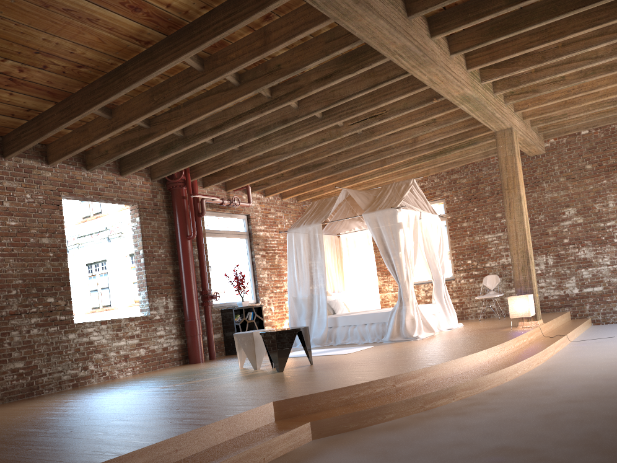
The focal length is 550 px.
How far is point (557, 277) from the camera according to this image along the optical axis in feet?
34.4

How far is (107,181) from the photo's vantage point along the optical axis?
8558mm

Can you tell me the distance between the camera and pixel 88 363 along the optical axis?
25.3ft

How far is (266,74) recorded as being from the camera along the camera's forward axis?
6.42m

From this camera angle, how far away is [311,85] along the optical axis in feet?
22.2

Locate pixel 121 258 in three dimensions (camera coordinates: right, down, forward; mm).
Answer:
(-8690, 1296, 25877)

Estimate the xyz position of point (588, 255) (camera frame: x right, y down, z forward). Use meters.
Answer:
(5.33, 0.44, 10.20)

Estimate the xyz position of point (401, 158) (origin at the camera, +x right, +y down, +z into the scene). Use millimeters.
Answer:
(1769, -1378, 10545)

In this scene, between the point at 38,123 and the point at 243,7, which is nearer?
the point at 243,7

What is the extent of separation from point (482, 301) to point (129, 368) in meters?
7.10

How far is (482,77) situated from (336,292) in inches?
203

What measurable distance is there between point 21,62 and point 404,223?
5.60 metres

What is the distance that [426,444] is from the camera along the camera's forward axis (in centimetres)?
366

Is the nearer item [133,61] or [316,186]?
[133,61]

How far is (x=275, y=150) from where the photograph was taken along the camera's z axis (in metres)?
9.29

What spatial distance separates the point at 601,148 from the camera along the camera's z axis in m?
10.2

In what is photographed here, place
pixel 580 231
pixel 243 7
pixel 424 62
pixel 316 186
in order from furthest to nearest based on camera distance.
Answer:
1. pixel 316 186
2. pixel 580 231
3. pixel 424 62
4. pixel 243 7

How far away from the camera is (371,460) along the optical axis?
3470 millimetres

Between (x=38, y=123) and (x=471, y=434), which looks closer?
(x=471, y=434)

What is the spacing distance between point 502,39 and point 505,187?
301 cm

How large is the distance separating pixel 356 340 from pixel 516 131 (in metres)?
4.23

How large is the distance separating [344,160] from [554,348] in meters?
4.80

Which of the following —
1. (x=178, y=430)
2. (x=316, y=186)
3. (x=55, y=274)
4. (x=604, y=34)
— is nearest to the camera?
(x=178, y=430)
